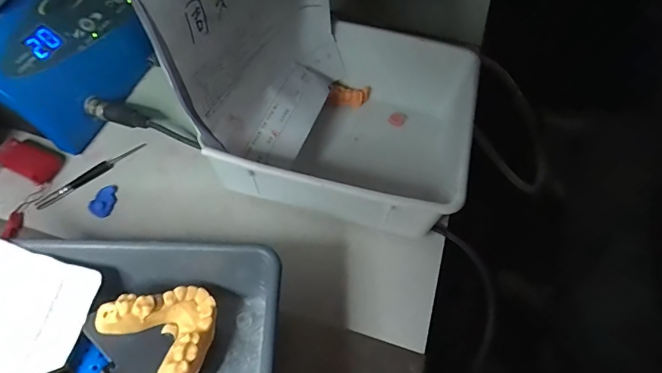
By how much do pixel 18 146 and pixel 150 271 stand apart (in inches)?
6.98

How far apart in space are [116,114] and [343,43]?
0.195 meters

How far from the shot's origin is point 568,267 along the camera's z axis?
56.1 centimetres

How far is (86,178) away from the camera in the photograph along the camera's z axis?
0.335m

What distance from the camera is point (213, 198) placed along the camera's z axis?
0.331 meters

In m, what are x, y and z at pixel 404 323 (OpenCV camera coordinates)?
(0.050, 0.093, 0.292)

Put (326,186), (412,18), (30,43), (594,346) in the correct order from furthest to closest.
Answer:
(594,346) → (412,18) → (30,43) → (326,186)

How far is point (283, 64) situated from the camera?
1.113 feet

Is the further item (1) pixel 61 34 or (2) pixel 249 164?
(1) pixel 61 34

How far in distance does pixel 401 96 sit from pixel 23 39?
296 mm

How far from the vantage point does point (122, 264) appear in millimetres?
251

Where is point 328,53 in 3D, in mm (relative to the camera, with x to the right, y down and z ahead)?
(-2, -113, 364)

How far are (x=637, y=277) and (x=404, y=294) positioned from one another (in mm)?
374

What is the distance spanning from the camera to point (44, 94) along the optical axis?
320 millimetres

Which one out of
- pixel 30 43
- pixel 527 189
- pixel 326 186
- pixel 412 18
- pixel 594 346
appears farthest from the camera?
pixel 594 346

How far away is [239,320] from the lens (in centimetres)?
28.2

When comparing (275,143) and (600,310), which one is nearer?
(275,143)

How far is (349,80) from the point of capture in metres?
0.387

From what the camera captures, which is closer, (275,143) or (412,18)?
(275,143)

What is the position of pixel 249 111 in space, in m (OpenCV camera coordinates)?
(-0.058, -0.054, 0.307)

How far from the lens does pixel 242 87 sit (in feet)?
0.980
